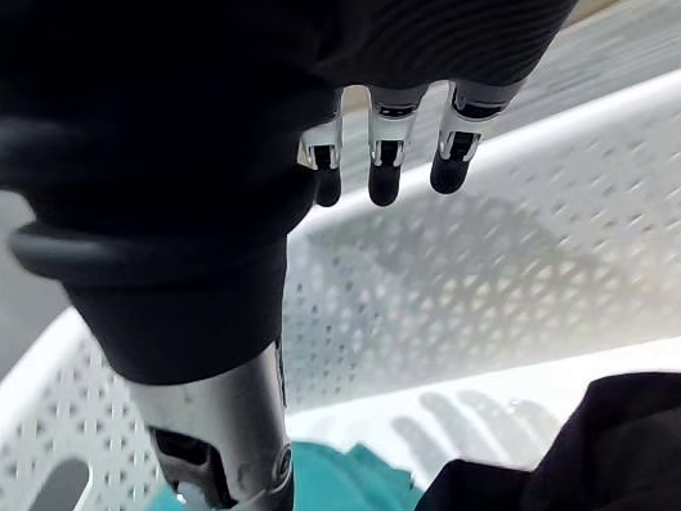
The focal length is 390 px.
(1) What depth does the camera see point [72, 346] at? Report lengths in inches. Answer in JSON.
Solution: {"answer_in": 8.2}
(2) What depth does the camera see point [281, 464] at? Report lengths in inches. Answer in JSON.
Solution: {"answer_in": 2.9}
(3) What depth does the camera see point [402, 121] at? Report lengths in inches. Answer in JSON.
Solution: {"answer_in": 5.9}
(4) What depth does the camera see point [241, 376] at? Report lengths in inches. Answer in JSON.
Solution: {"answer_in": 2.4}
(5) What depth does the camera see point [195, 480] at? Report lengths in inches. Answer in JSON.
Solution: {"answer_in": 2.6}
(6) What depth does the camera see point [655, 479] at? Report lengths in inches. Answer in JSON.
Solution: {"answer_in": 5.2}
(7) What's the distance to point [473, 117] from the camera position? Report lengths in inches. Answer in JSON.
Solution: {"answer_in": 5.3}
